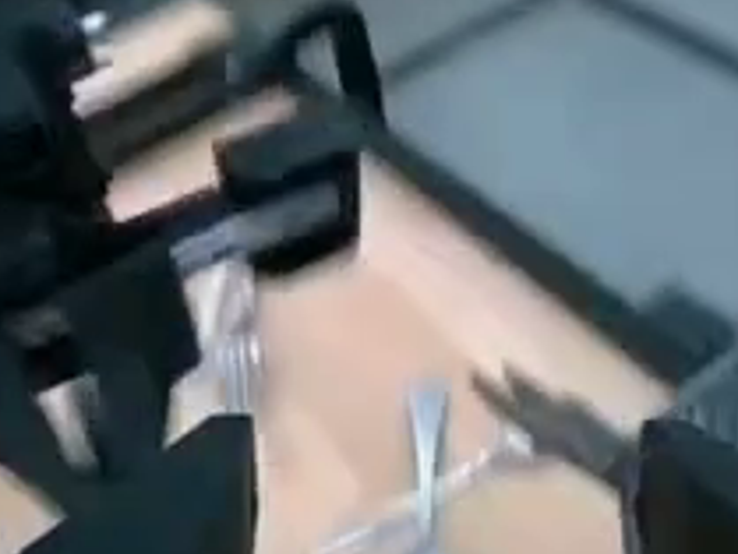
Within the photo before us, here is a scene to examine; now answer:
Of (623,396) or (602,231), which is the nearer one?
(623,396)

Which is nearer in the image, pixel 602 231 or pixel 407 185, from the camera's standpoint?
pixel 407 185

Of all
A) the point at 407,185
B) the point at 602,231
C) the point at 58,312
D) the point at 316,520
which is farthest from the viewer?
the point at 602,231

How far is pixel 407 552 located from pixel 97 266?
1.122 feet

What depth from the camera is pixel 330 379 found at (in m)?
0.67

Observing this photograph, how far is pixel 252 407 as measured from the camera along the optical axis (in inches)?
26.24

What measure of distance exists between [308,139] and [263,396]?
1.313ft

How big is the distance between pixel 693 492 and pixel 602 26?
7.938 feet

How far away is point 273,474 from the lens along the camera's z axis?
0.63 metres

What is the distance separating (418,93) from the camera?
2.36m

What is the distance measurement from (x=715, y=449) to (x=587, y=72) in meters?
2.27

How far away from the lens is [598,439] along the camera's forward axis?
0.61 m

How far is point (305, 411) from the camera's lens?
2.166 ft

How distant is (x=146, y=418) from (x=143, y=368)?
0.040 ft

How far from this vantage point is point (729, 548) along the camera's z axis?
8.6cm

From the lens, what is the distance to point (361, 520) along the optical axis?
1.964 ft

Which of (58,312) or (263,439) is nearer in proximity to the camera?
(58,312)

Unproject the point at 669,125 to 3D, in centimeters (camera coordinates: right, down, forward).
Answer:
(55.7, -28.3, 212.8)

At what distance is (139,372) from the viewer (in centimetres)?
27.8

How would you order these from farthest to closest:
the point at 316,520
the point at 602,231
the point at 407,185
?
the point at 602,231 > the point at 407,185 > the point at 316,520

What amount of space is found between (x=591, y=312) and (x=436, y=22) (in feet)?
6.42

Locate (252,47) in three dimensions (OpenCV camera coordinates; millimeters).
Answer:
(-94, -185, 915)

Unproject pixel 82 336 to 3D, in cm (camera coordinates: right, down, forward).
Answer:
(-6.9, 1.4, 27.2)
